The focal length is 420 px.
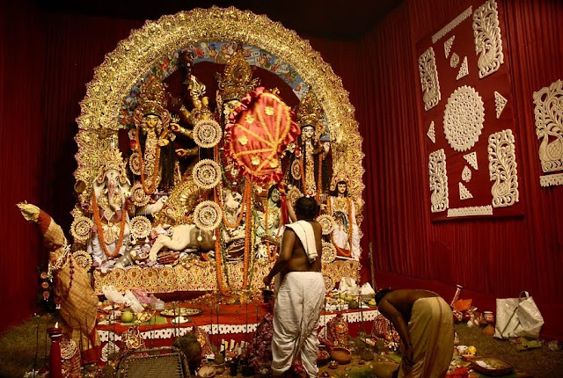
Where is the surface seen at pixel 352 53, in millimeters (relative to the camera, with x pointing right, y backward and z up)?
(1321, -7766, 2536)

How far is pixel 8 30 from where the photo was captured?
466 centimetres

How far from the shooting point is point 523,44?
4.30m

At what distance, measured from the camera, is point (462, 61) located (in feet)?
16.8

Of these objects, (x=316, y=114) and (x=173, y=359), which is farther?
(x=316, y=114)

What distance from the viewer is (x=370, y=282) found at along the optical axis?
22.0 ft

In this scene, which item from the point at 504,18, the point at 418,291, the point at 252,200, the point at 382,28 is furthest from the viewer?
the point at 382,28

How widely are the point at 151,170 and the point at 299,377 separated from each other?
11.5 ft

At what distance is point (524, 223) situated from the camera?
14.0ft

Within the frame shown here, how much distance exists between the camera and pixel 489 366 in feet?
11.1

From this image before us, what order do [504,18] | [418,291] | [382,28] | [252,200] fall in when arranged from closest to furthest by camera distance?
[418,291]
[504,18]
[252,200]
[382,28]

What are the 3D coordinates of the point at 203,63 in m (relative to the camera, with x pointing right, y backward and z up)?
(-1.21, -6.47, 1.95)

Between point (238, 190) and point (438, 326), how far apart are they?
3916mm

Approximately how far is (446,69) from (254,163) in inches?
110

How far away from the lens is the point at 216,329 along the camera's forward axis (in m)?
4.07

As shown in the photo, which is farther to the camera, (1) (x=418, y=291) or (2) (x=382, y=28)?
(2) (x=382, y=28)

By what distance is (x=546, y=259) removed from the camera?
4043 mm

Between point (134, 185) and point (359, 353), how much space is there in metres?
3.58

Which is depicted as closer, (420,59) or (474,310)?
(474,310)

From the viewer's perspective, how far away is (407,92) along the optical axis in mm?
6309

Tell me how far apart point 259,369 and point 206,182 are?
8.20 feet

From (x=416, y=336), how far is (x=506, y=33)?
3512 mm

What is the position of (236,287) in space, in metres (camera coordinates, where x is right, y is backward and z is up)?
(-0.59, -5.39, -1.27)
